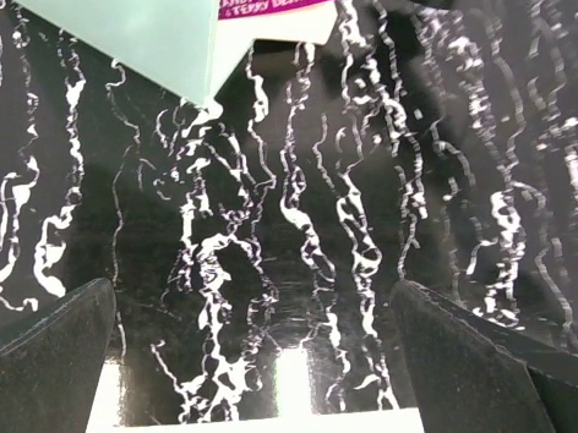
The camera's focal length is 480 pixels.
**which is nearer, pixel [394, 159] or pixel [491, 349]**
pixel [491, 349]

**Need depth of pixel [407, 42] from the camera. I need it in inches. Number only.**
21.3

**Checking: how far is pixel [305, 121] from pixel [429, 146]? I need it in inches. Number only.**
5.2

